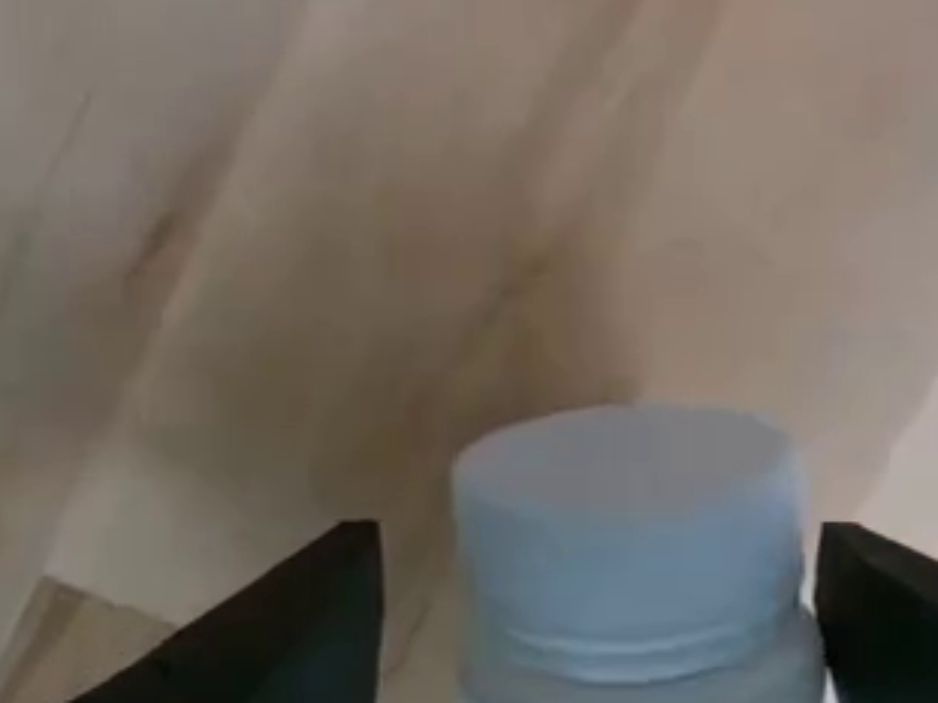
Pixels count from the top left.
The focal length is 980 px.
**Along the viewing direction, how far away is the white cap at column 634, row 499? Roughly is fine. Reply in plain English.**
It's 9 centimetres away.

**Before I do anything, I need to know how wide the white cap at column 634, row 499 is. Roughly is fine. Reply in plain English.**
Somewhere near 3 centimetres.

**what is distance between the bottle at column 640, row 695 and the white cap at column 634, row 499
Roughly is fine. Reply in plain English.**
Looks like 2 centimetres.

